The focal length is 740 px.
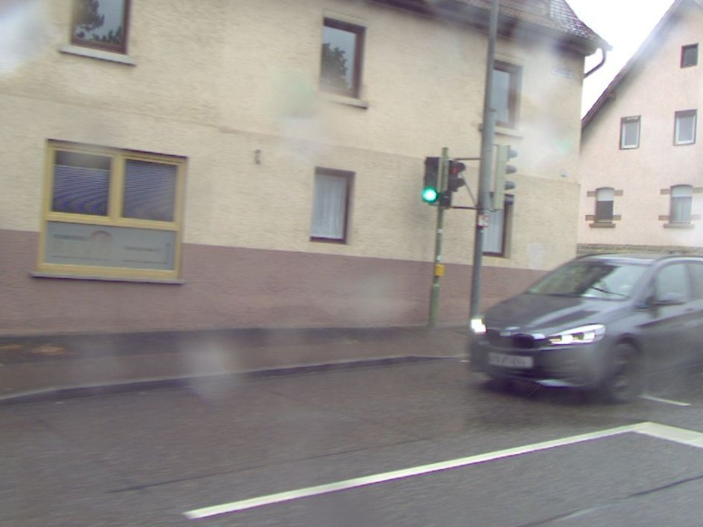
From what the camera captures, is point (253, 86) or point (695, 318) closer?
point (695, 318)

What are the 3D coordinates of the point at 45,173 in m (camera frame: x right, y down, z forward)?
(-4.52, -1.28, 10.58)

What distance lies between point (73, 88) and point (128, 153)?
1.21m

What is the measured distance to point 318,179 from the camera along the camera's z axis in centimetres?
1305

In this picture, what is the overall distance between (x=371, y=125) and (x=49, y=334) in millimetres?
6566

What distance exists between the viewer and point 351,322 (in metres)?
12.8

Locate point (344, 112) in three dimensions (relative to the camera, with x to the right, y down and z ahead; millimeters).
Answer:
(-142, -2573, 13071)

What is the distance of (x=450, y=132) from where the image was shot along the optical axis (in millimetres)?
14293

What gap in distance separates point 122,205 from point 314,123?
361 centimetres

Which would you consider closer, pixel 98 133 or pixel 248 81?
pixel 98 133

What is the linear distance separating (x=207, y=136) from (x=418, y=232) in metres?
4.43

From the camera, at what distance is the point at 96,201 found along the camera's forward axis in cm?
1107

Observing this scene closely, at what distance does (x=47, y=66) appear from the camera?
10.5 metres

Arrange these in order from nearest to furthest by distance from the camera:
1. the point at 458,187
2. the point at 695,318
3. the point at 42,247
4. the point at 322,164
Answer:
the point at 695,318 → the point at 42,247 → the point at 322,164 → the point at 458,187

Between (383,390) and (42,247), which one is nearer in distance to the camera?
(42,247)

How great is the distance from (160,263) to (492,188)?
586 cm

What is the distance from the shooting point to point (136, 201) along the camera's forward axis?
37.4 ft

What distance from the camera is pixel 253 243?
12.3 m

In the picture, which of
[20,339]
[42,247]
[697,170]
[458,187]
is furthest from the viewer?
[697,170]

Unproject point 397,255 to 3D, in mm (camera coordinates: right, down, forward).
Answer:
(825, -149, 13746)

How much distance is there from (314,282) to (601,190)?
22.7m

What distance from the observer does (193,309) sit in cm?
1180

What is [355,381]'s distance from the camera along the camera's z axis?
13365 mm
